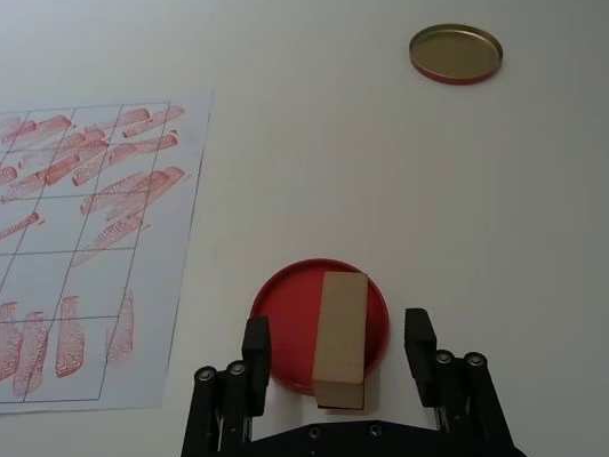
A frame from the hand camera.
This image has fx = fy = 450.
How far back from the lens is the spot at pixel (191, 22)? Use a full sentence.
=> The spot at pixel (191, 22) is at a depth of 361 millimeters.
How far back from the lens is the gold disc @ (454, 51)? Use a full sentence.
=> The gold disc @ (454, 51) is at a depth of 320 millimeters.
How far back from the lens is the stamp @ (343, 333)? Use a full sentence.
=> The stamp @ (343, 333) is at a depth of 179 millimeters.
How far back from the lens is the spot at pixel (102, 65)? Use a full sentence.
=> The spot at pixel (102, 65) is at a depth of 338 millimeters.
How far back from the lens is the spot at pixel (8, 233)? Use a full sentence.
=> The spot at pixel (8, 233) is at a depth of 264 millimeters.
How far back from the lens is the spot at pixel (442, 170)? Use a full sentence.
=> The spot at pixel (442, 170) is at a depth of 270 millimeters.
